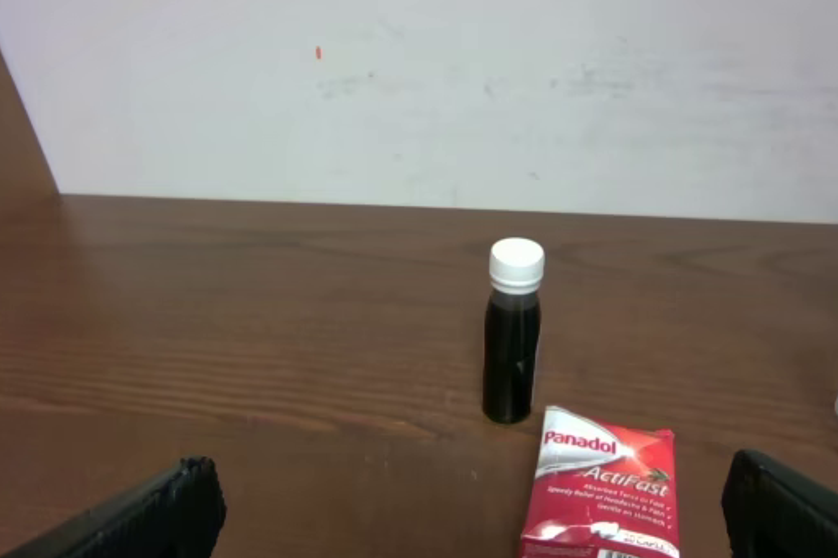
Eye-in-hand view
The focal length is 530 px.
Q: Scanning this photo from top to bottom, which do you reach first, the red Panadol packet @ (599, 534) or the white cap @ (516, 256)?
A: the white cap
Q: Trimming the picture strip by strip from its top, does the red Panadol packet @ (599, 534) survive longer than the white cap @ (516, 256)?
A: yes
